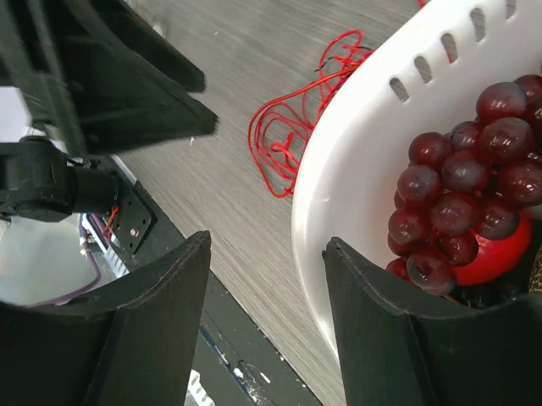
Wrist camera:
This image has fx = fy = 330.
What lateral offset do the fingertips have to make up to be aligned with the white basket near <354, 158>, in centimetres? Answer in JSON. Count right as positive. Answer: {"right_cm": 4.1}
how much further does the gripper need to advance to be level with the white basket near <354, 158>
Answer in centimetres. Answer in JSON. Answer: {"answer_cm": 3.3}
